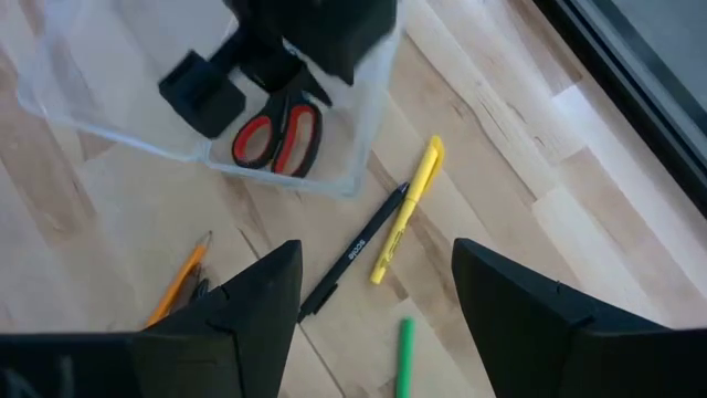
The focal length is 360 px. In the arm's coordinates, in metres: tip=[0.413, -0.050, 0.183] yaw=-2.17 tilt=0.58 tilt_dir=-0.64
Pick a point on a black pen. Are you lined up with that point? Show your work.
Black pen: at (359, 249)
Spot straight below the gripper: (357, 272)
Gap right in the image ≈ 0.001 m
Gap up in the image ≈ 0.019 m
Image right, in the arm's axes = (cos(yaw), sin(yaw)) = (cos(-2.17), sin(-2.17)) = (-0.564, -0.826)
Image up, in the arm's axes = (-sin(yaw), cos(yaw)) = (0.826, -0.564)
Move = gap right * image right + gap up * image up = 0.001 * (-0.564, -0.826) + 0.019 * (0.826, -0.564) = (0.015, -0.012) m
New position = tip + move = (0.413, -0.050) + (0.015, -0.012) = (0.428, -0.062) m
Length of the move = sqrt(0.015^2 + (-0.012)^2) = 0.019 m
Lined up (within 0.02 m)? 0.019 < 0.02, so yes
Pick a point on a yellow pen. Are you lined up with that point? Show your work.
Yellow pen: at (408, 205)
Spot straight below the gripper: (357, 272)
Gap right in the image ≈ 0.042 m
Gap up in the image ≈ 0.056 m
Image right, in the arm's axes = (cos(yaw), sin(yaw)) = (cos(-2.17), sin(-2.17)) = (-0.564, -0.826)
Image up, in the arm's axes = (-sin(yaw), cos(yaw)) = (0.826, -0.564)
Move = gap right * image right + gap up * image up = 0.042 * (-0.564, -0.826) + 0.056 * (0.826, -0.564) = (0.023, -0.066) m
New position = tip + move = (0.413, -0.050) + (0.023, -0.066) = (0.436, -0.116) m
Length of the move = sqrt(0.023^2 + (-0.066)^2) = 0.070 m
Lined up (within 0.02 m)? 0.070 >= 0.02, so no
